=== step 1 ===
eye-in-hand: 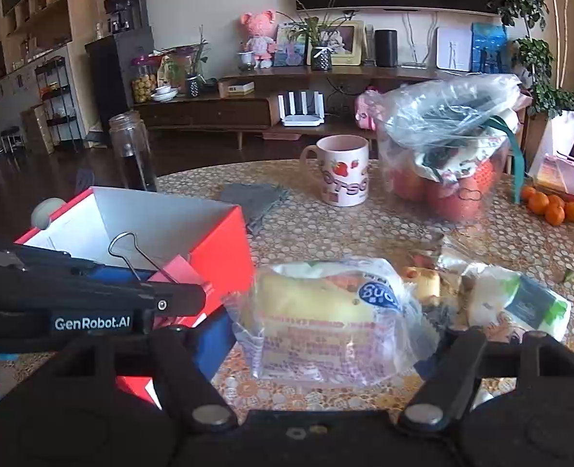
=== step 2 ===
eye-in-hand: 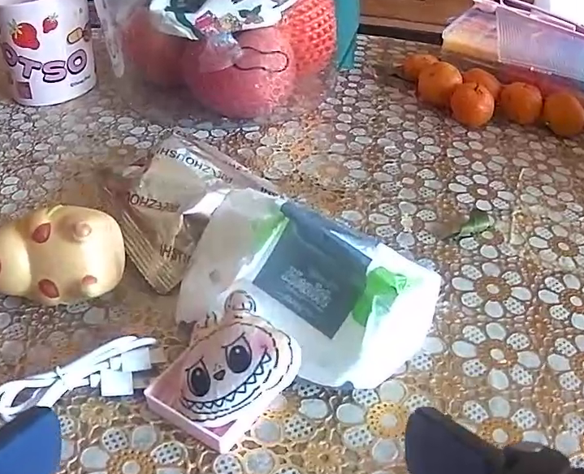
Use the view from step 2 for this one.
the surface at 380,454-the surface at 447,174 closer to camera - the surface at 380,454
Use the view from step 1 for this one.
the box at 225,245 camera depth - 0.36m
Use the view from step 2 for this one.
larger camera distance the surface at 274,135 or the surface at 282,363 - the surface at 274,135
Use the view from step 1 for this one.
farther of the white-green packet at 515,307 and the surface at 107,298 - the white-green packet at 515,307
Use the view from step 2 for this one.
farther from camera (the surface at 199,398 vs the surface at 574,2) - the surface at 574,2
